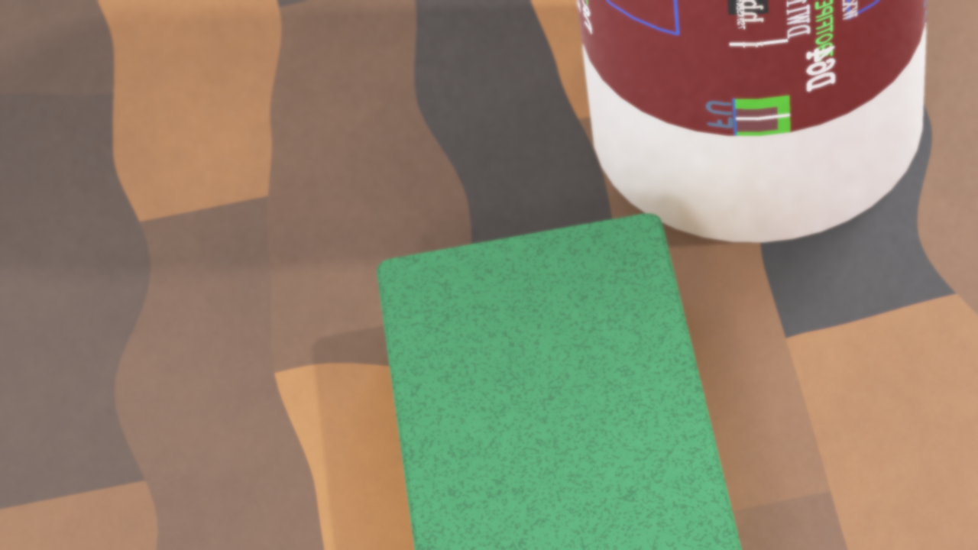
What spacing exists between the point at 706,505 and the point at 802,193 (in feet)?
0.348

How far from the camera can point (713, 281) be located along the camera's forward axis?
0.606 m

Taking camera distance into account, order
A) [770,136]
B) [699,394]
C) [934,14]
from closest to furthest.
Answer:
1. [699,394]
2. [770,136]
3. [934,14]

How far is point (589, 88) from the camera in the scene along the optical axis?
0.619 metres

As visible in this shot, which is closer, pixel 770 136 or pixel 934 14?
pixel 770 136

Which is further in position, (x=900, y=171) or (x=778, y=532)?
(x=900, y=171)

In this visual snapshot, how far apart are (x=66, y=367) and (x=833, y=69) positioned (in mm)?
208

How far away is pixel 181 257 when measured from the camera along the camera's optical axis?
0.631 metres

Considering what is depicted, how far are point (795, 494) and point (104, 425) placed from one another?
173 mm

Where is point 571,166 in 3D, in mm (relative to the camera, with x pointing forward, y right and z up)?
(636, 22, 29)

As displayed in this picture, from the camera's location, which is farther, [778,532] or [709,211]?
[709,211]

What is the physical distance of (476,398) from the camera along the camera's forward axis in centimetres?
55.3

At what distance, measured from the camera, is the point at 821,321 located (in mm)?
594

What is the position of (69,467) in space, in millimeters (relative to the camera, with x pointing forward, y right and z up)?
(591, -104, -48)

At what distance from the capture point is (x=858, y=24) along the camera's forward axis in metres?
0.562

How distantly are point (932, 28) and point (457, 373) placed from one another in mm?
184

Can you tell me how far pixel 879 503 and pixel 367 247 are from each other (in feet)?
0.504

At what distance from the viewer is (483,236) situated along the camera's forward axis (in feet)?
2.048

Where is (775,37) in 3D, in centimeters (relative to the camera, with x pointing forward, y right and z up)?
(55.6, 6.7, 5.5)

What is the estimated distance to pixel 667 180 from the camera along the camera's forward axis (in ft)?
1.986

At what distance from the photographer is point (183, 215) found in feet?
2.104

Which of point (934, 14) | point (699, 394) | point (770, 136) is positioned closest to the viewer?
point (699, 394)

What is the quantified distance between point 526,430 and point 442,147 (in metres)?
0.124
